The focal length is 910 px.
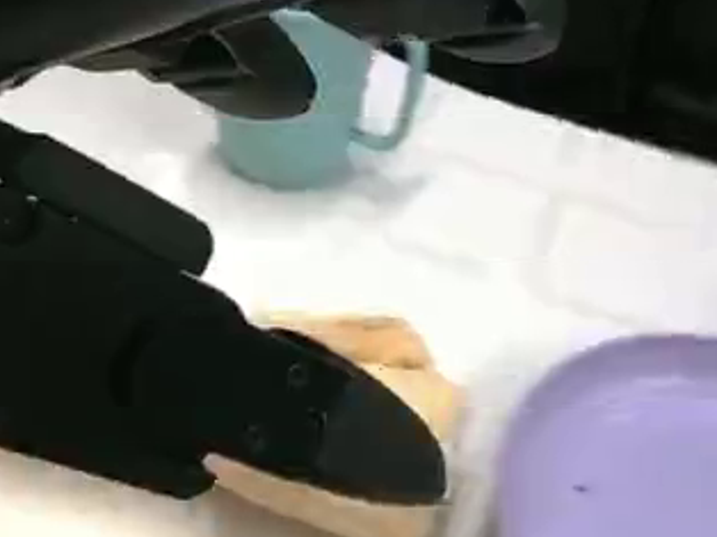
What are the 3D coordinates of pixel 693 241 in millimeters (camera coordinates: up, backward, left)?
(15, -469, -176)

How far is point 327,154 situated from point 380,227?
0.044 metres

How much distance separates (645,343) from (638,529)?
7.6cm

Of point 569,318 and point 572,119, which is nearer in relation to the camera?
point 569,318

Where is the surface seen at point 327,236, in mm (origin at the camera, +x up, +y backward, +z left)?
(16, -428, 14)

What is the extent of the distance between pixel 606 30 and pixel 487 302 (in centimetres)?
56.9

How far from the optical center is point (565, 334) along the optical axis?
0.395 m

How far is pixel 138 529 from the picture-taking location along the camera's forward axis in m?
0.294

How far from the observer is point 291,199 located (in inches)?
17.55

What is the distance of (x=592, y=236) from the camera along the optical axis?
45.9 cm

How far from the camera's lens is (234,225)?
1.393ft

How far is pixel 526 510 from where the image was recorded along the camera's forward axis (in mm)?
303

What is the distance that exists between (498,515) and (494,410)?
7.2 cm

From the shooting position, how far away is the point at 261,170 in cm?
44.1

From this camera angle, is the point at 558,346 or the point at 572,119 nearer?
the point at 558,346

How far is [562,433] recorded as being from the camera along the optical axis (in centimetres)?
33.1

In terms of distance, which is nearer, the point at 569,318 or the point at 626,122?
the point at 569,318

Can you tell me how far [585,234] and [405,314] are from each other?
0.123m

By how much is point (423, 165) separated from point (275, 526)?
0.242m

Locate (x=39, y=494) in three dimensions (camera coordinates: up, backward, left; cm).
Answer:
(-7.2, -29.8, 10.2)

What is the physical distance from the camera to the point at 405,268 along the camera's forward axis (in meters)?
0.417
